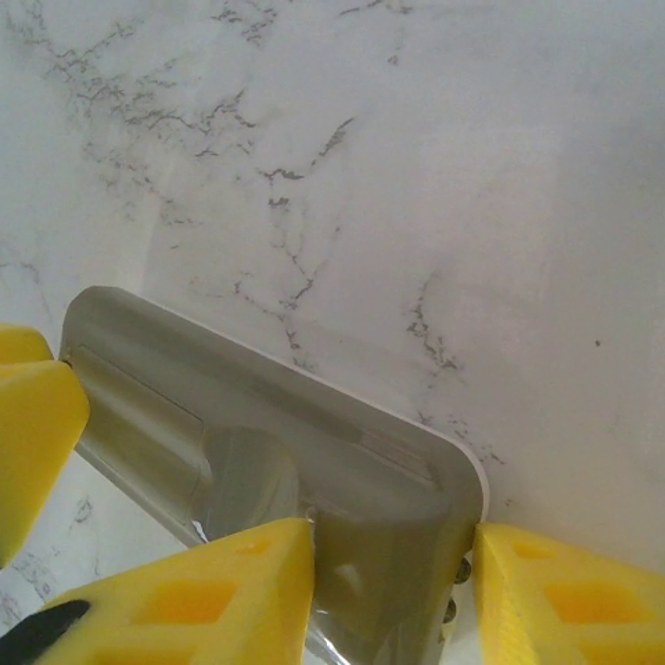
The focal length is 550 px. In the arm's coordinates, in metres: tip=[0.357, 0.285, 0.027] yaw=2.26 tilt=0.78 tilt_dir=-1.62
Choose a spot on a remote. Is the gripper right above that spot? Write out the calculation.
Remote: pixel (294, 416)
Where the gripper would land: (392, 547)
Gap right in the image: about -0.020 m
Gap up in the image: about 0.022 m
Image right, in the arm's axes = (cos(yaw), sin(yaw)) = (cos(2.26), sin(2.26)) = (-0.636, 0.772)
Image up, in the arm's axes = (-sin(yaw), cos(yaw)) = (-0.772, -0.636)
Move = gap right * image right + gap up * image up = -0.020 * (-0.636, 0.772) + 0.022 * (-0.772, -0.636) = (-0.004, -0.029) m
New position = tip + move = (0.357, 0.285) + (-0.004, -0.029) = (0.353, 0.256) m
Length of the move = sqrt((-0.004)^2 + (-0.029)^2) = 0.029 m
Lined up (within 0.02 m)? 0.029 >= 0.02, so no
